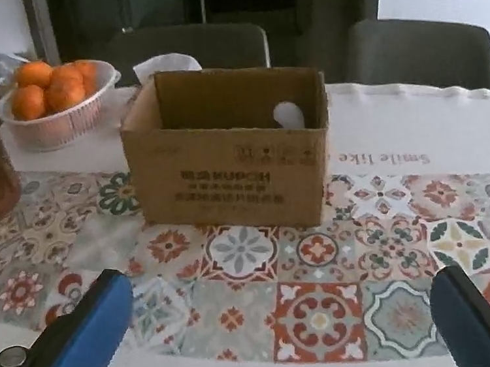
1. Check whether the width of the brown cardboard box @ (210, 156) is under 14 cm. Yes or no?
no
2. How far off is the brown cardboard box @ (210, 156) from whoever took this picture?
0.442 m
